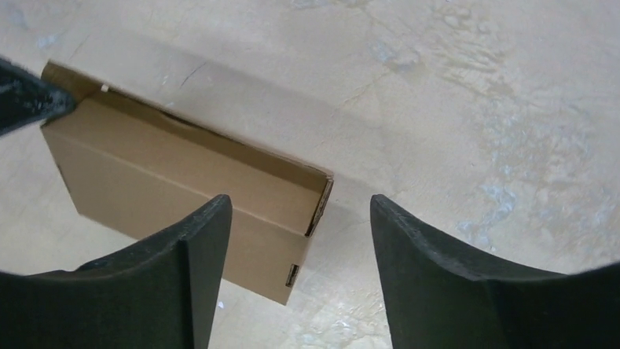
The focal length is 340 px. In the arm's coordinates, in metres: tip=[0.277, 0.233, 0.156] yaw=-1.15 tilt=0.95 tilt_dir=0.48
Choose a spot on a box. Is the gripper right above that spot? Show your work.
Box: at (145, 163)
Going straight down, the gripper lands at: (308, 196)
Offset right in the image ~ -0.094 m
Offset up in the image ~ 0.019 m
Image right, in the arm's axes = (cos(yaw), sin(yaw)) = (cos(-1.15), sin(-1.15)) = (0.408, -0.913)
Image up, in the arm's axes = (-sin(yaw), cos(yaw)) = (0.913, 0.408)
Move = offset right * image right + offset up * image up = -0.094 * (0.408, -0.913) + 0.019 * (0.913, 0.408) = (-0.021, 0.094) m
New position = tip + move = (0.277, 0.233) + (-0.021, 0.094) = (0.256, 0.327) m
Length of the move = sqrt((-0.021)**2 + 0.094**2) = 0.096 m
Lined up (within 0.02 m)? 0.096 >= 0.02, so no
